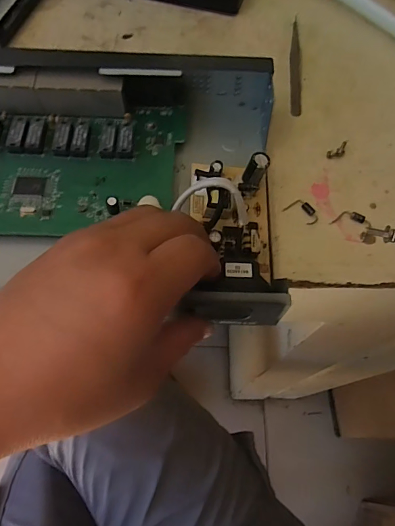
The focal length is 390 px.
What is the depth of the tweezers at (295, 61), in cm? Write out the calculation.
Opposite edges: (295, 17), (295, 117)
Actual size parallel to the image plane: about 8.2 cm
Size in the image = 117 - 17 = 100 px
Distance from the camera = focal length * actual size / size in the image = 390 * 8.2 / 100 = 32.0 cm
